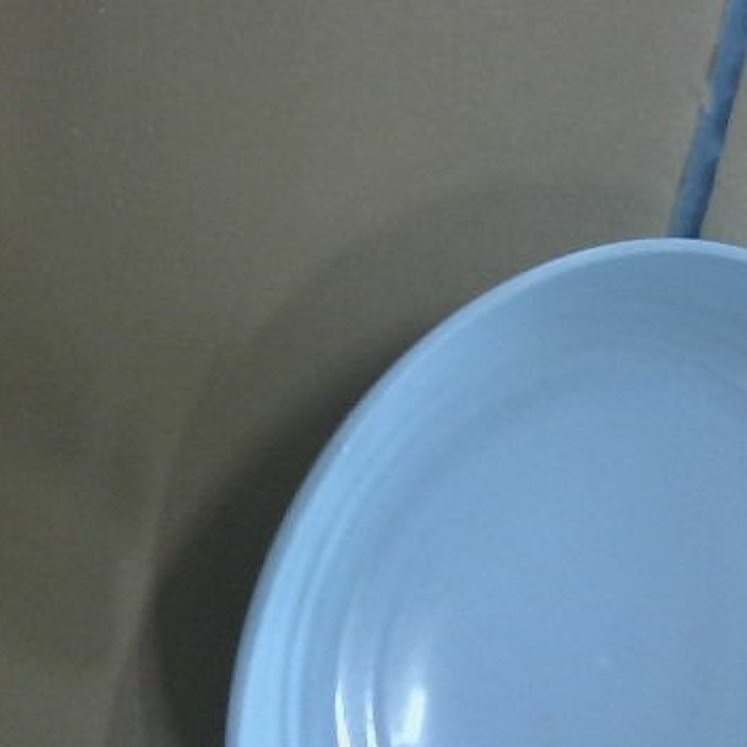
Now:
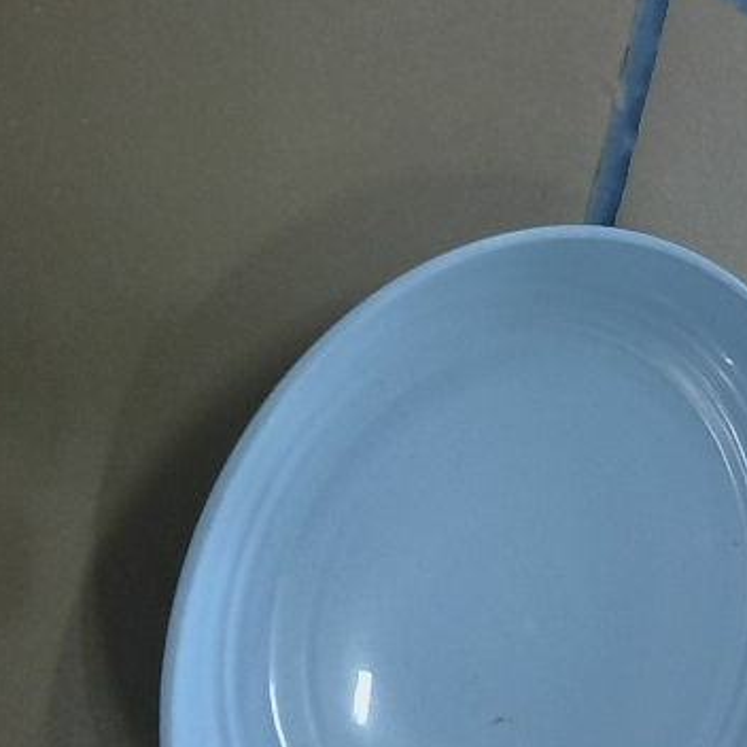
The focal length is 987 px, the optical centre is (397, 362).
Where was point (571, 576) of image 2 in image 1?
[648, 607]
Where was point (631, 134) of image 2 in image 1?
[718, 139]
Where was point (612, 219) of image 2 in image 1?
[696, 230]
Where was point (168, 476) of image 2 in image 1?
[232, 503]
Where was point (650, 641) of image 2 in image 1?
[728, 676]
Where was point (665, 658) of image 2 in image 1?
[743, 693]
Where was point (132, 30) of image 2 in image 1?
[200, 32]
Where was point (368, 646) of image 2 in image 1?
[436, 681]
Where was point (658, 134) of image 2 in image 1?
[746, 140]
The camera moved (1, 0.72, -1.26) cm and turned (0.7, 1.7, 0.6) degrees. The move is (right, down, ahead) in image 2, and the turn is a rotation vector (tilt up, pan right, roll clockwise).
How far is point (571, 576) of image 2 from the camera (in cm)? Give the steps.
In image 1: (648, 607)
Lens distortion: small
Corrected for the turn = (648, 607) rotated by (-0.7, -1.7, -0.6) degrees = (620, 616)
Parallax in x = 620 − 571 = 49 px
Pixels from centre = 620 − 397 = 223 px
Depth = (focal length × move right − pixels from centre × move ahead) / parallax = (987 × 1 − 223 × (-1.26)) / 49 = (987 − (-280.98)) / 49 = 1267.98 / 49 = 25.9 cm
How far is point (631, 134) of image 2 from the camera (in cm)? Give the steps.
In image 1: (718, 139)
Lens distortion: small
Corrected for the turn = (718, 139) rotated by (-0.7, -1.7, -0.6) degrees = (683, 150)
Parallax in x = 683 − 631 = 52 px
Pixels from centre = 683 − 397 = 286 px
Depth = (focal length × move right − pixels from centre × move ahead) / parallax = (987 × 1 − 286 × (-1.26)) / 52 = (987 − (-360.36)) / 52 = 1347.36 / 52 = 25.9 cm
